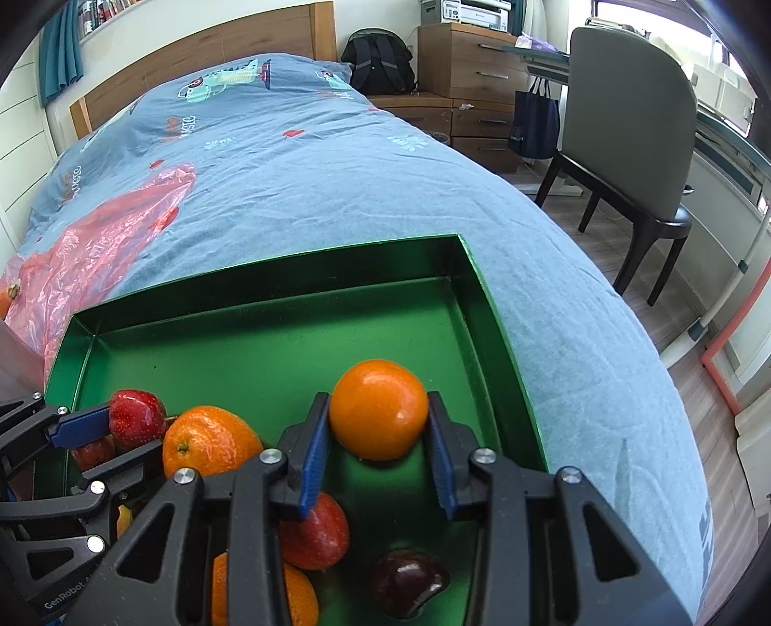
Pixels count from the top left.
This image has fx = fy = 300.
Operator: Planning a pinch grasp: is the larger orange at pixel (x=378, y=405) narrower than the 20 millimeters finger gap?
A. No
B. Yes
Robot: A
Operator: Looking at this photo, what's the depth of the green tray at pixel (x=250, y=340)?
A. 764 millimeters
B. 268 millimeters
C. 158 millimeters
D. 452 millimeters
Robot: C
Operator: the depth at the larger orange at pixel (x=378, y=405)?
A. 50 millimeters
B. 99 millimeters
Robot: B
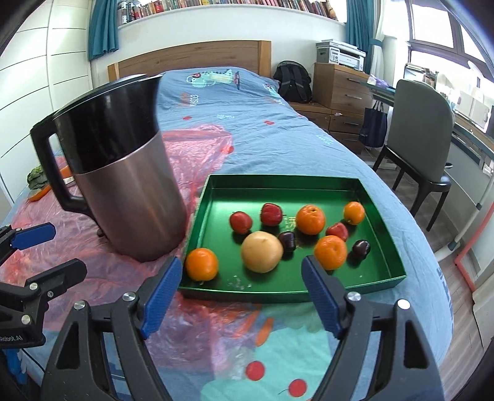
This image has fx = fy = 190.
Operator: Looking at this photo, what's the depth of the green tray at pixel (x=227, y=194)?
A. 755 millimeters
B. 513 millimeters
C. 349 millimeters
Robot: C
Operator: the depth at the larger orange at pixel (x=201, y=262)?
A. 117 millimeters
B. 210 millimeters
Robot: B
